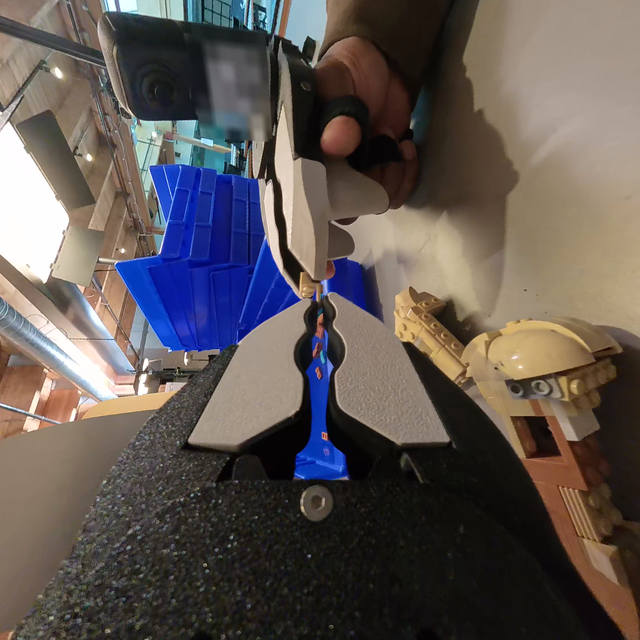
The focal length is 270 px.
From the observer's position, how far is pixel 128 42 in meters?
0.134

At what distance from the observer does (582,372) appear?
0.290ft

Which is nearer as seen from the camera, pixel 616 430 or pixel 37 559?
pixel 616 430

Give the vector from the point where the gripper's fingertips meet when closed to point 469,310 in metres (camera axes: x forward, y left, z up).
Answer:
(0.019, -0.092, -0.004)

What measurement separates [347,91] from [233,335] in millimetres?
462

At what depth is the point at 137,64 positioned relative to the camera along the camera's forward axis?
142 millimetres

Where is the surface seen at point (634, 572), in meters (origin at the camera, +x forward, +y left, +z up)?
(0.085, -0.100, -0.080)

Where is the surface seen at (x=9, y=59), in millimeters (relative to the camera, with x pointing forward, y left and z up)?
(3027, 3500, 2940)

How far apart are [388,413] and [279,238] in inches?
4.77

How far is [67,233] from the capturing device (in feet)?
2.263

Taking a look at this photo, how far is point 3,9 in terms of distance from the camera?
2793 millimetres

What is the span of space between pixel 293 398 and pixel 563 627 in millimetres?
59

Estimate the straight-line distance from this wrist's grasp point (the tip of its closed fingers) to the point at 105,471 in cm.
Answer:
58.4

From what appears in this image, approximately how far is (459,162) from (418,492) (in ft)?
0.662

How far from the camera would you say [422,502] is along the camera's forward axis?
0.163 ft

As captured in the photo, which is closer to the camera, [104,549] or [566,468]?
[104,549]

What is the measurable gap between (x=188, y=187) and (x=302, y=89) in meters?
0.360

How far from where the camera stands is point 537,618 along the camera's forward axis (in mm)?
38

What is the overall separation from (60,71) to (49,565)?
6.095m

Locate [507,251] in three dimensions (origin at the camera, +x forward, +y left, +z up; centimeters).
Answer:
(14.5, -10.1, 3.7)

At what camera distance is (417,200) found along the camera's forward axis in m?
0.214

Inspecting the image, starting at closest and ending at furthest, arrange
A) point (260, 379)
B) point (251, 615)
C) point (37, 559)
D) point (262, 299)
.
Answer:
point (251, 615) < point (260, 379) < point (262, 299) < point (37, 559)

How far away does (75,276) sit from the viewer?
0.659m

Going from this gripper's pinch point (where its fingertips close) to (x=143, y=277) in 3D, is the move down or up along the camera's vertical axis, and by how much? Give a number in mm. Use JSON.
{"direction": "up", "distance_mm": 48}

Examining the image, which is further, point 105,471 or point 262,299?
point 105,471

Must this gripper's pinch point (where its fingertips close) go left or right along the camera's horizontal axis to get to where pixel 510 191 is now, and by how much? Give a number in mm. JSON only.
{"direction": "right", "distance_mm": 104}

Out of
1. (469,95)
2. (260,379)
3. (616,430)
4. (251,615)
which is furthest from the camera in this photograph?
(469,95)
